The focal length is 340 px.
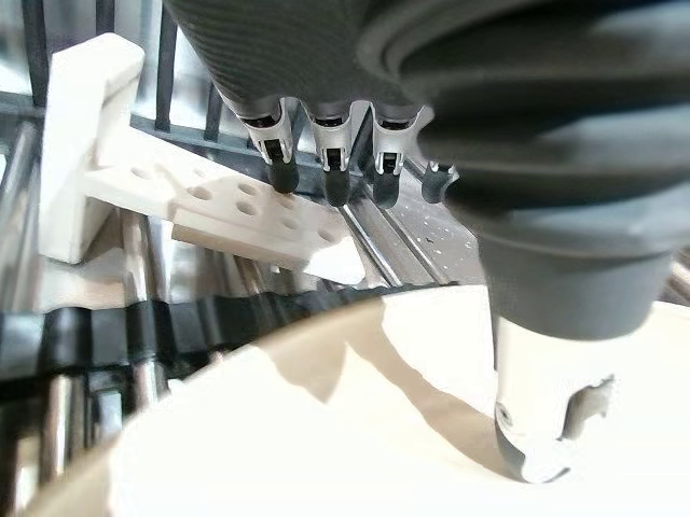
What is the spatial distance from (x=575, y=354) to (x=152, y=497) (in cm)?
9.0

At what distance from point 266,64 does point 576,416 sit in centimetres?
10.6

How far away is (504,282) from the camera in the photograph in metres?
0.065

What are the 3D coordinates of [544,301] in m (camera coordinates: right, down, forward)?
(0.034, 0.004, 0.060)

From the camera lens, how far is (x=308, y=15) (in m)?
0.063

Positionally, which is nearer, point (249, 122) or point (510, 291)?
point (510, 291)

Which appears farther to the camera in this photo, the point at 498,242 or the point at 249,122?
the point at 249,122

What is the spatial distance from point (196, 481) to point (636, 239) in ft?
0.316

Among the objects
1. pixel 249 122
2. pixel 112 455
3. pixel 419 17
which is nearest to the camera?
pixel 419 17

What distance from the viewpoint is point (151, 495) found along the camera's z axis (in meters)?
0.071

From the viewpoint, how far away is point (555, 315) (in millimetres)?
61

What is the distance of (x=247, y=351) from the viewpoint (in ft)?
0.313

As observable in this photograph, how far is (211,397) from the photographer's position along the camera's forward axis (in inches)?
3.41

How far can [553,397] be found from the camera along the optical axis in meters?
0.072

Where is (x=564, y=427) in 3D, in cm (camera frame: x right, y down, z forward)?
(4.8, 3.4, 7.7)

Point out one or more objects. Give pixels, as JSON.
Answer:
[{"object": "white perforated bracket", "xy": [162, 190]}]

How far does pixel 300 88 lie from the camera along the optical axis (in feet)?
0.281
